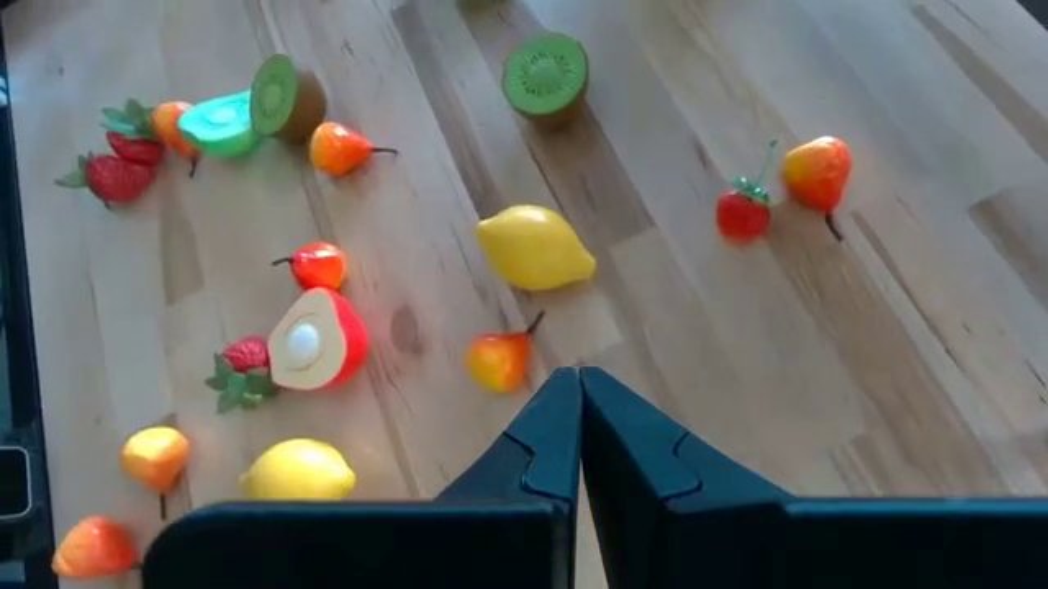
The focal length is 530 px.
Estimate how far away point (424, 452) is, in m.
0.285
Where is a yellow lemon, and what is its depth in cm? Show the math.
Pixel: (541, 259)
Opposite edges: (516, 206), (553, 286)
Apparent size = √((553 - 516)² + (286 - 206)²) = 88 px
Physical size ≈ 4.5 cm
Depth = focal length · physical size / apparent size = 530 · 4.5 / 88 = 27.1 cm
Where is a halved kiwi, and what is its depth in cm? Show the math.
Pixel: (289, 100)
Opposite edges: (252, 89), (325, 108)
Apparent size = √((325 - 252)² + (108 - 89)²) = 75 px
Physical size ≈ 4.7 cm
Depth = focal length · physical size / apparent size = 530 · 4.7 / 75 = 33.2 cm
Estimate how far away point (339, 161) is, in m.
0.324
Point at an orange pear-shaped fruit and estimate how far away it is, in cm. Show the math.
Pixel: (500, 350)
Opposite edges: (474, 339), (529, 355)
Apparent size = √((529 - 474)² + (355 - 339)²) = 57 px
Physical size ≈ 2.9 cm
Depth = focal length · physical size / apparent size = 530 · 2.9 / 57 = 27.0 cm
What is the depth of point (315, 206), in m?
0.340
